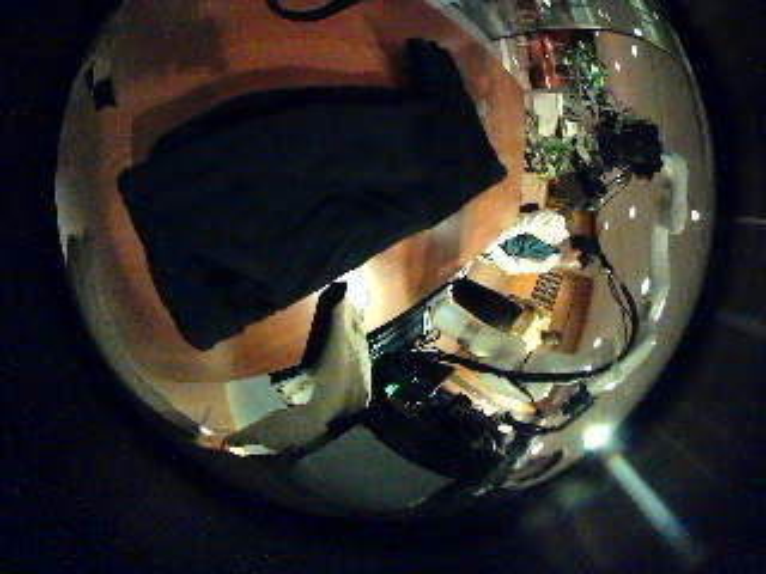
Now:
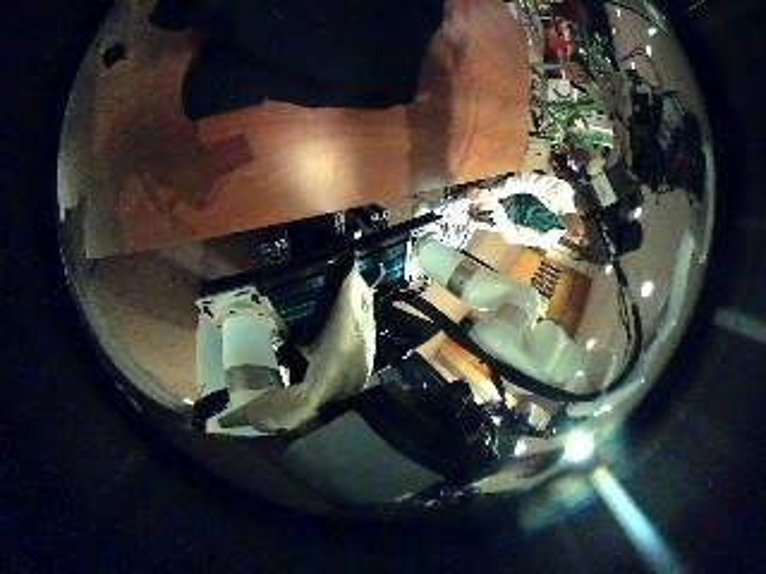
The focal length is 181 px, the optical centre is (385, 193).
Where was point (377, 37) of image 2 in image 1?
[416, 216]
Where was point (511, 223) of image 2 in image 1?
[510, 258]
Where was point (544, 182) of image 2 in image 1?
[538, 220]
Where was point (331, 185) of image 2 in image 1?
[380, 312]
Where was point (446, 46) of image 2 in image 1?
hidden
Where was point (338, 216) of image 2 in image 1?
hidden
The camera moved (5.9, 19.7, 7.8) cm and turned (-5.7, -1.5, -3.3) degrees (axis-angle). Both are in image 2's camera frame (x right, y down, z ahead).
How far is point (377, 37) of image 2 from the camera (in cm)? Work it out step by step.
In image 1: (416, 216)
Lens distortion: too large to triangulate
Estimated depth ≈ 17.3 cm
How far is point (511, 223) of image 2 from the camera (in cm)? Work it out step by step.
In image 1: (510, 258)
Lens distortion: too large to triangulate
Estimated depth ≈ 98.3 cm
